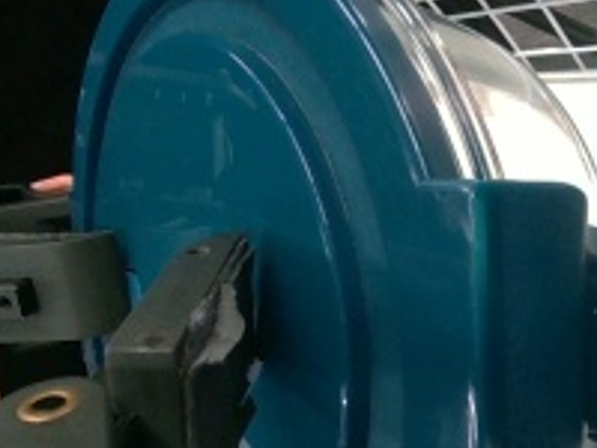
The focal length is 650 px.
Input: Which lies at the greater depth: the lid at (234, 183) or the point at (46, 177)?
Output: Probably the point at (46, 177).
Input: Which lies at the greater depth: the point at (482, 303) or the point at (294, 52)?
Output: Probably the point at (294, 52).
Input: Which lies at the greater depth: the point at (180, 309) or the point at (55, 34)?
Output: Probably the point at (55, 34).
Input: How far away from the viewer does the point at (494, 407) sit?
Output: It's about 0.065 m away.
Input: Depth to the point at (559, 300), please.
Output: Its depth is about 0.066 m.
